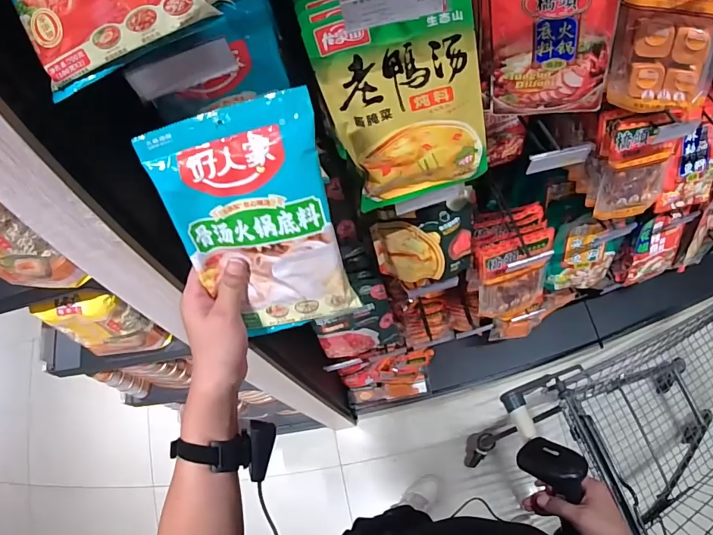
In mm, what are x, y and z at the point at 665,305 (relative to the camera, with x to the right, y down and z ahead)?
(1185, 169, 1501)

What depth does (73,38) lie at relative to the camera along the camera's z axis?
27.9 centimetres

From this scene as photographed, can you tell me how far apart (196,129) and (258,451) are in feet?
1.142

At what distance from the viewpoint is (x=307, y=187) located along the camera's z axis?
1.341 feet

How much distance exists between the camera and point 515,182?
111.7cm

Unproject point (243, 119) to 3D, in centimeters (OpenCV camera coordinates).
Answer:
(-9.8, -12.7, 37.9)

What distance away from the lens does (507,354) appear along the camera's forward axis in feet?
4.972

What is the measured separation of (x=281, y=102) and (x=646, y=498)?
1.277 metres

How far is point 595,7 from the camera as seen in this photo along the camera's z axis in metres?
0.437

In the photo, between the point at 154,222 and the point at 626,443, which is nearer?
the point at 154,222

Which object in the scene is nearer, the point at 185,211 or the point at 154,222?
the point at 185,211

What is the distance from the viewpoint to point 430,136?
529mm

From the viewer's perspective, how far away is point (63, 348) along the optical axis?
82.7 centimetres

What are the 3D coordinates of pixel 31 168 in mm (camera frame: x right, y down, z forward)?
(-278, -79, 320)

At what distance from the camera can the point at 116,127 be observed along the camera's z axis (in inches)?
16.01

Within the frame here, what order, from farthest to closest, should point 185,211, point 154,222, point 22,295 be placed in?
point 22,295 > point 154,222 > point 185,211

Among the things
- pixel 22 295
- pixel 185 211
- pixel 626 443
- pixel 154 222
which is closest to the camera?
pixel 185 211

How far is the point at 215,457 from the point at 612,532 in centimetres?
48.4

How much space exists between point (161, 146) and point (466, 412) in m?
1.490

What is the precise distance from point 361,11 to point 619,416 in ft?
3.934

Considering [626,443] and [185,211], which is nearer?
[185,211]

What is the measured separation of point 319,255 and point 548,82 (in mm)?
385

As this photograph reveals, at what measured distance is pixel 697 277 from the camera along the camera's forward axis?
1.479 metres
